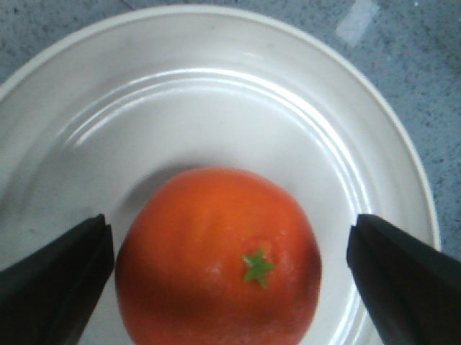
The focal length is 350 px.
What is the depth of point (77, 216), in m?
0.145
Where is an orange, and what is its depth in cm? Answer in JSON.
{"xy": [218, 267], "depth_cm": 10.0}
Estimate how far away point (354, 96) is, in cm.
16.8
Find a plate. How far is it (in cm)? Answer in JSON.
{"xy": [153, 93], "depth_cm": 16.0}
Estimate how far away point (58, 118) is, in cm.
14.1
